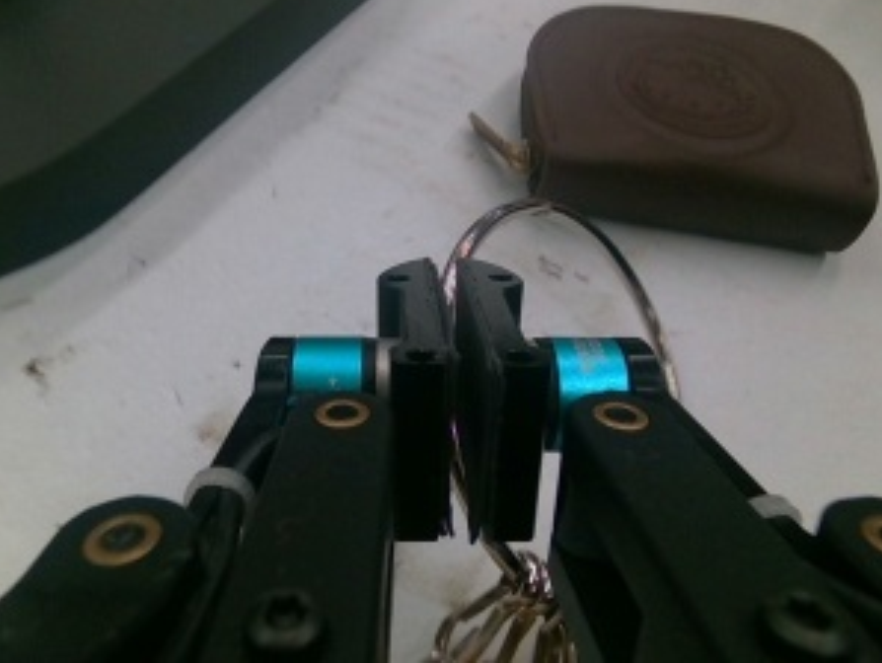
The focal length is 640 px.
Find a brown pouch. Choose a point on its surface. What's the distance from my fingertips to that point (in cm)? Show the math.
Where the fingertips would meet: at (442, 350), depth ≈ 11.4 cm
Brown pouch: at (694, 128), depth ≈ 19.0 cm
Ahead = object depth - fingertip depth = 19.0 - 11.4 = 7.6 cm
Right of the fingertips ≈ 8.1 cm
Down from the fingertips ≈ -6.1 cm
Straight-line distance = √(ahead² + right² + down²) = √(7.6² + 8.1² + (-6.1)²) = 12.7 cm
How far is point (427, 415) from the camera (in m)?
0.09
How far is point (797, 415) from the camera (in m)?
0.17
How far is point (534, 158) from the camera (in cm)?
19.5
